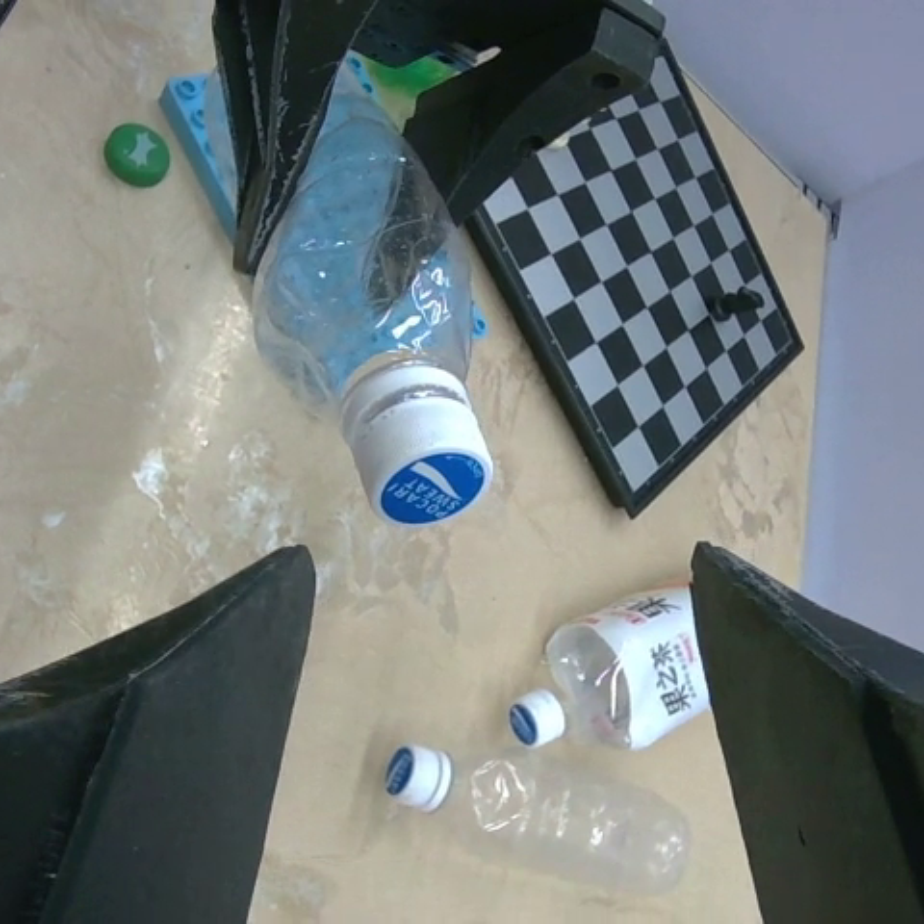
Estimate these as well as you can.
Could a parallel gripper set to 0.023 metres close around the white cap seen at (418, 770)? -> No.
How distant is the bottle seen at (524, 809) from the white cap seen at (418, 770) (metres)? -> 0.066 metres.
